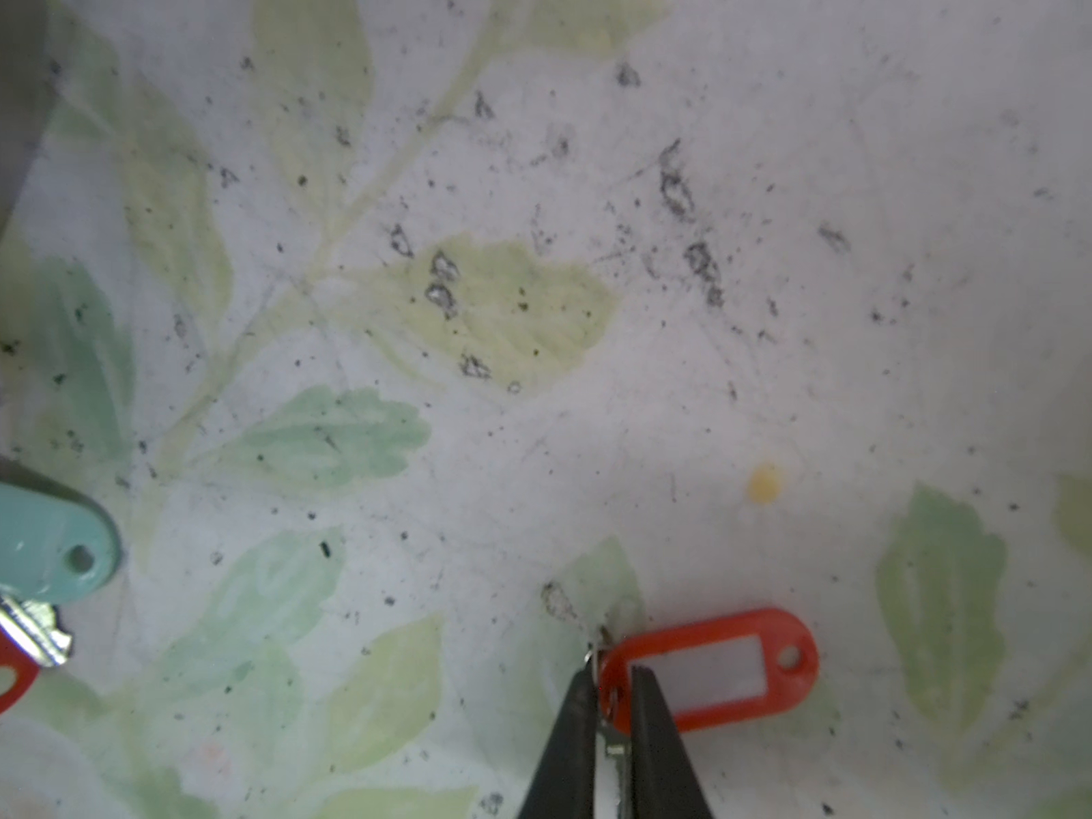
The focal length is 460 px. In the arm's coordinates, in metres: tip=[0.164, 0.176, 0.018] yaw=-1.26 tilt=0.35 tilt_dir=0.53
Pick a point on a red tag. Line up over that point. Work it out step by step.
Red tag: pixel (736, 667)
Going straight down, the gripper lands at: (609, 664)
Offset right in the image ≈ 0.029 m
Offset up in the image ≈ 0.001 m
Image right, in the arm's axes = (cos(yaw), sin(yaw)) = (cos(-1.26), sin(-1.26)) = (0.306, -0.952)
Image up, in the arm's axes = (-sin(yaw), cos(yaw)) = (0.952, 0.306)
Move = offset right × image right + offset up × image up = 0.029 × (0.306, -0.952) + 0.001 × (0.952, 0.306) = (0.010, -0.027) m
New position = tip + move = (0.164, 0.176) + (0.010, -0.027) = (0.174, 0.149) m
Distance to move = √(0.010² + (-0.027)²) = 0.029 m
Lined up before moving (within 0.02 m)? 0.029 ≥ 0.02, so no
